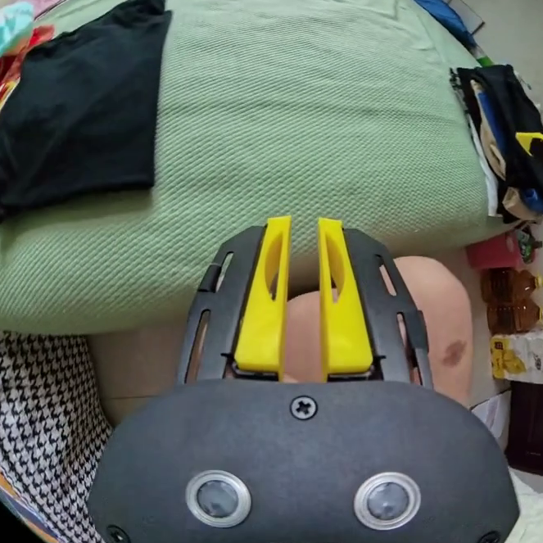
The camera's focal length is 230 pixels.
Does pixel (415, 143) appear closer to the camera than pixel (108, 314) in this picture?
nope

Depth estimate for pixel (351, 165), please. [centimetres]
33.9

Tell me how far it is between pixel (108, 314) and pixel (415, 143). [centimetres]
65.1

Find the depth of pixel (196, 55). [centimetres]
30.0

